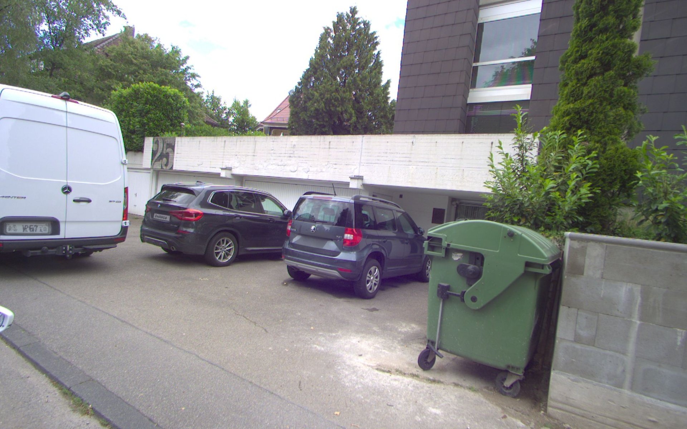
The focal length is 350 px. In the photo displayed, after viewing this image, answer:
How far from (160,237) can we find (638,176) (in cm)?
750

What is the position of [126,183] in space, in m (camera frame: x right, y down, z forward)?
(-3.75, -0.68, 6.06)

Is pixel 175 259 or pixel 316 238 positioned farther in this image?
pixel 175 259

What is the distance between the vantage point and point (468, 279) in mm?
3114

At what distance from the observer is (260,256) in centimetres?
929

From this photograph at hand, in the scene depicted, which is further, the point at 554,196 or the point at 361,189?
the point at 361,189

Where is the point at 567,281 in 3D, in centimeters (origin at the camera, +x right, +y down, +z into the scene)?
(181, 45, 288)

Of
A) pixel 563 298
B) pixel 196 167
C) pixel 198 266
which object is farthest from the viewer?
pixel 196 167

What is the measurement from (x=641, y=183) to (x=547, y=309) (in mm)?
2023

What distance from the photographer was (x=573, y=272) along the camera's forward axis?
274 cm

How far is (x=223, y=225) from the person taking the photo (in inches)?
280

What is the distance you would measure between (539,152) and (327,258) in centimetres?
329

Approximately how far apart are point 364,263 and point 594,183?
3.22 metres

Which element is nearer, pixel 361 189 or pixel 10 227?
pixel 10 227

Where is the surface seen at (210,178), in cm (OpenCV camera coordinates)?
(-538, -176, 1415)

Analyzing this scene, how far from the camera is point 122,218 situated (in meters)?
6.02

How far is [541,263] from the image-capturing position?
2.77m

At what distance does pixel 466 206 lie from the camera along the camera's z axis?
11.4m

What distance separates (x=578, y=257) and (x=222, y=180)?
1300 cm

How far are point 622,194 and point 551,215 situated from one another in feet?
2.98

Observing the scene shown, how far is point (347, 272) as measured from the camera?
562cm

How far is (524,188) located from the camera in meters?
4.63

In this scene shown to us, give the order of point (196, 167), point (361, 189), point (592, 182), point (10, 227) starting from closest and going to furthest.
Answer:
point (592, 182) → point (10, 227) → point (361, 189) → point (196, 167)
